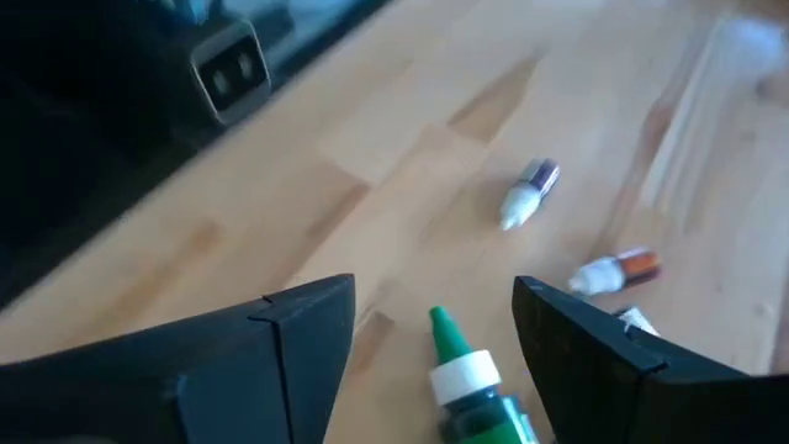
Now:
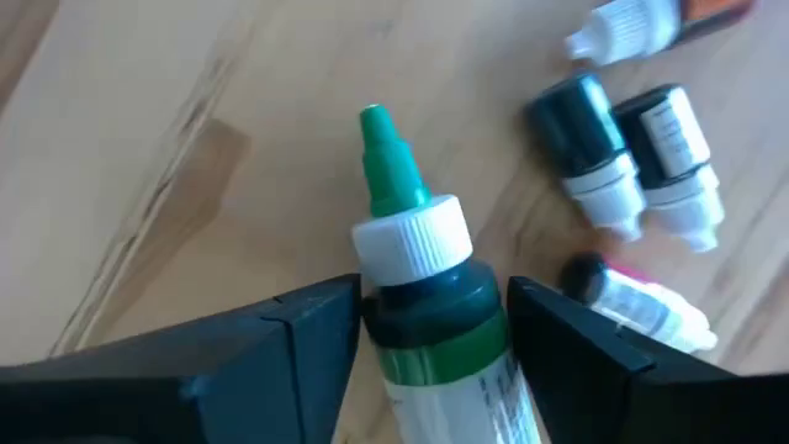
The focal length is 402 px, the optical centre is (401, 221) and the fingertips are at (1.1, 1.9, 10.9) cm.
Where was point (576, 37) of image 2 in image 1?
[572, 280]
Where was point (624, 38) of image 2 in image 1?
[596, 282]
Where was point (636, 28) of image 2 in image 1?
[601, 277]
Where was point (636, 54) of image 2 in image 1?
[606, 290]
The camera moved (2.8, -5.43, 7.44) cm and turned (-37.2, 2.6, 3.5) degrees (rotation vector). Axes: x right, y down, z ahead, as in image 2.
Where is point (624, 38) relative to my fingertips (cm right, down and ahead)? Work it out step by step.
In image 1: (596, 282)
Lens distortion: small
With the camera's turn undone = (596, 282) rotated by (37.2, -2.6, -3.5) degrees = (593, -10)
Shift in y = -10 − 38 = -48 px
Pixels from centre = -10 − 221 = -231 px
Depth = (focal length × move down − pixels from centre × move ahead) ÷ shift = (402 × (-5.43) − (-231) × 7.44) ÷ (-48) = (-2182.86 − (-1718.64)) ÷ (-48) = -464.22 ÷ (-48) = 9.7 cm
Right of the camera = (x − centre x) × depth ÷ focal length = (624 − 401) × 9.7 ÷ 402 = 5.4 cm
Down from the camera = (y − centre y) × depth ÷ focal length = (38 − 221) × 9.7 ÷ 402 = -4.4 cm
Offset = (right, down, depth) − fingertips = (5.4, -4.4, 9.7) − (1.1, 1.9, 10.9) = (4.3, -6.3, -1.2) cm
If I closed now, would that point be between the fingertips? no
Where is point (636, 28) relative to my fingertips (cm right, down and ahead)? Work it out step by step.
In image 1: (601, 277)
Lens distortion: small
With the camera's turn undone = (601, 277) rotated by (37.2, -2.6, -3.5) degrees = (600, -17)
Shift in y = -17 − 28 = -45 px
Pixels from centre = -17 − 221 = -238 px
Depth = (focal length × move down − pixels from centre × move ahead) ÷ shift = (402 × (-5.43) − (-238) × 7.44) ÷ (-45) = (-2182.86 − (-1770.72)) ÷ (-45) = -412.14 ÷ (-45) = 9.2 cm
Right of the camera = (x − centre x) × depth ÷ focal length = (636 − 401) × 9.2 ÷ 402 = 5.4 cm
Down from the camera = (y − centre y) × depth ÷ focal length = (28 − 221) × 9.2 ÷ 402 = -4.4 cm
Offset = (right, down, depth) − fingertips = (5.4, -4.4, 9.2) − (1.1, 1.9, 10.9) = (4.3, -6.3, -1.7) cm
If I closed now, would that point be between the fingertips? no
